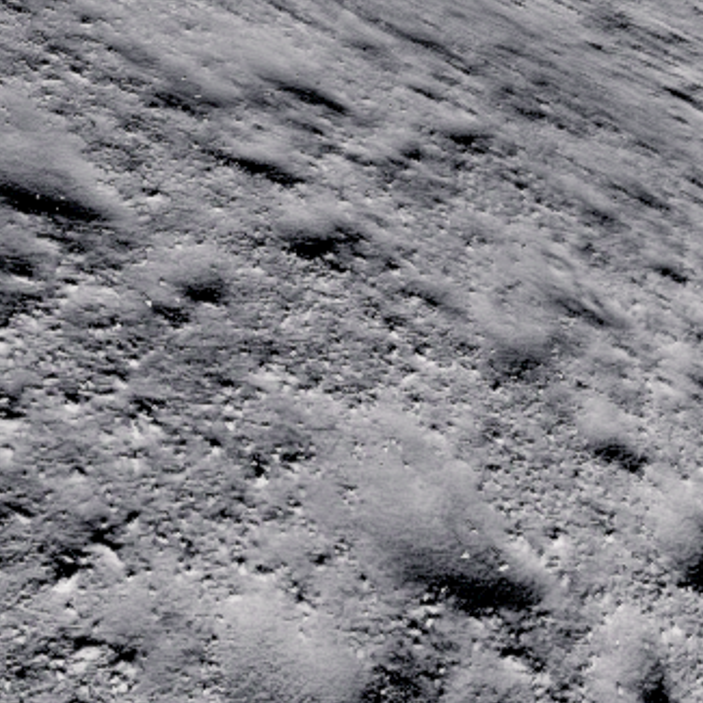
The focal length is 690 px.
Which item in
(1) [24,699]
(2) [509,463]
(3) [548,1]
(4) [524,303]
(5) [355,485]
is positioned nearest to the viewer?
(1) [24,699]

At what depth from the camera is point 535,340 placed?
22.9 ft

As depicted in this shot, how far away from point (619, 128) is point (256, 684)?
39.5 ft

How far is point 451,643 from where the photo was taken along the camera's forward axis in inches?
172

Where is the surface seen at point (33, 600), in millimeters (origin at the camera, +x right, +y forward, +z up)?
(-1531, 3269, -1180)

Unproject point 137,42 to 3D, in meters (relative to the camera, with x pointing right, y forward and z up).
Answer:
(-2.31, 7.02, 3.33)

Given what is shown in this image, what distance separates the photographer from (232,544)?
3.98 m

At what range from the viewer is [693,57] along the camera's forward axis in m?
20.0

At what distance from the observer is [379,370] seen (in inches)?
218

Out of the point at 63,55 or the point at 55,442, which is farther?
the point at 63,55

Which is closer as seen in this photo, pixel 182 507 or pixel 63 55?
pixel 182 507

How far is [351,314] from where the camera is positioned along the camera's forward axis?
19.1 ft

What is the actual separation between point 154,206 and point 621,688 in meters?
4.80

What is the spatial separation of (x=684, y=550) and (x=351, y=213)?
4115mm

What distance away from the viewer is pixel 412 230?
23.6ft

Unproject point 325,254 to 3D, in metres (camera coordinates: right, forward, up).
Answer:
(-0.26, 6.19, 0.89)

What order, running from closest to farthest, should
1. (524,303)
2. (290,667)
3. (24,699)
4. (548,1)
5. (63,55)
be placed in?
(24,699)
(290,667)
(63,55)
(524,303)
(548,1)

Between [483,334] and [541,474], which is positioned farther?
[483,334]

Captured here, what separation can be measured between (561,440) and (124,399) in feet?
12.3

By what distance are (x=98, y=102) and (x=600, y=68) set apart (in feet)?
40.7

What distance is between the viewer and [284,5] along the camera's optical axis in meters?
9.53

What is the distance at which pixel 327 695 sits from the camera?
3760mm

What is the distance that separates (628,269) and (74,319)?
708cm
